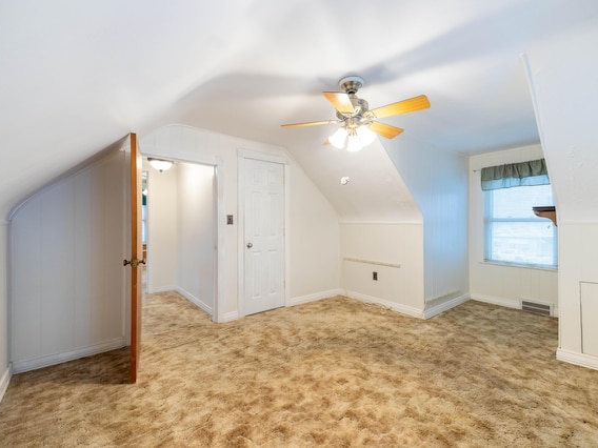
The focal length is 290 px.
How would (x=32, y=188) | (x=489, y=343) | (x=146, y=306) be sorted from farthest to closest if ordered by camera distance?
(x=146, y=306) → (x=489, y=343) → (x=32, y=188)

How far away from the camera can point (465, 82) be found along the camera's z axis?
2.05 meters

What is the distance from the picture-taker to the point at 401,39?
5.26 feet

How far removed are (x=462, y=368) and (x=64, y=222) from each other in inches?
142

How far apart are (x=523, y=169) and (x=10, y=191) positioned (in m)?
5.00

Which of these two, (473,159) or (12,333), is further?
(473,159)

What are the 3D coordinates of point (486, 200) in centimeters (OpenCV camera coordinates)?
(277, -35, 407)

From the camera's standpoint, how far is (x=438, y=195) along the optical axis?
3.73m

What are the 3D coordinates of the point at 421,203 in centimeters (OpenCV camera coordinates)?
(154, -25, 349)

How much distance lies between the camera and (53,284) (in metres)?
2.57

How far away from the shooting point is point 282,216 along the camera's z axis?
13.1 ft

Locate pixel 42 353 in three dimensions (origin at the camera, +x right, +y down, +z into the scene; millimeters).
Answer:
(-2153, 1097, 2522)

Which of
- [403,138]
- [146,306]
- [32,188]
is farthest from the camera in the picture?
[146,306]

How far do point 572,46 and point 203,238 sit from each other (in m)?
3.99

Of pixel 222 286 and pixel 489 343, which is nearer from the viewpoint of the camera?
pixel 489 343

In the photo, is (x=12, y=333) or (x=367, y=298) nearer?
(x=12, y=333)

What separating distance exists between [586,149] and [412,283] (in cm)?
221

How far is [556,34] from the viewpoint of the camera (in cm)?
153

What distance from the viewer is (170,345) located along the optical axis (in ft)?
9.34

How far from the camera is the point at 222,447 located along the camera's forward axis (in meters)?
1.57

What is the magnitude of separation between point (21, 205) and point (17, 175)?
1124 millimetres

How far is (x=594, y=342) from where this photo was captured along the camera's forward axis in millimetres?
2239

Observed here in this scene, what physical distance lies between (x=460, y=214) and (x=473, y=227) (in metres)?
0.35
